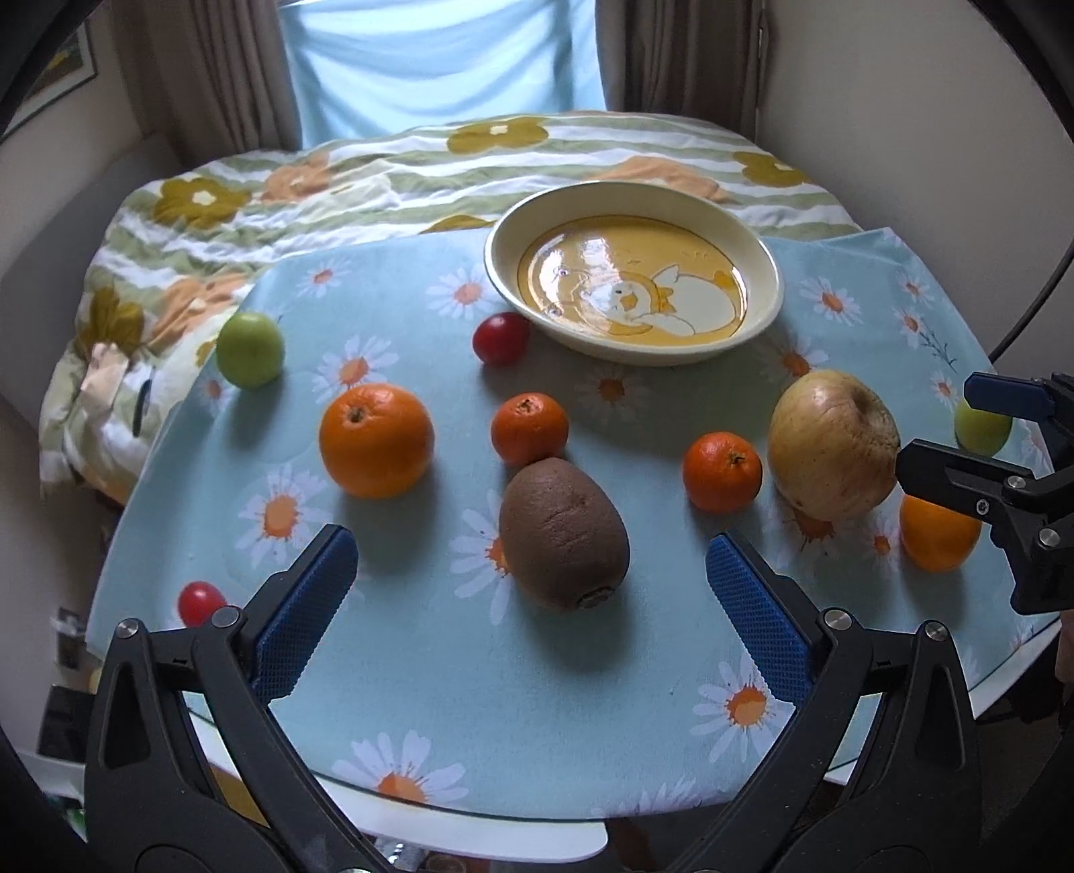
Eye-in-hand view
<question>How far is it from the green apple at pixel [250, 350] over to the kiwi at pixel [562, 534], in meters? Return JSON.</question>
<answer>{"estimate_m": 0.224}</answer>
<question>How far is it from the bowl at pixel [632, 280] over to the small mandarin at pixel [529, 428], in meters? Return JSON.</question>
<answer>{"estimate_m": 0.148}</answer>
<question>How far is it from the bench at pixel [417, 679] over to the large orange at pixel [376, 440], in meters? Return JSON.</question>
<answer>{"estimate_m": 0.108}</answer>
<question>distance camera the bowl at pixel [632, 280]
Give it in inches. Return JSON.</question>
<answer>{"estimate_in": 10.6}</answer>
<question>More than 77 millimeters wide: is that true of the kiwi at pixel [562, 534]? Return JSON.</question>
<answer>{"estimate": false}</answer>
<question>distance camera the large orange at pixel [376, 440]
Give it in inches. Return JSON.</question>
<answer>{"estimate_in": 6.8}</answer>
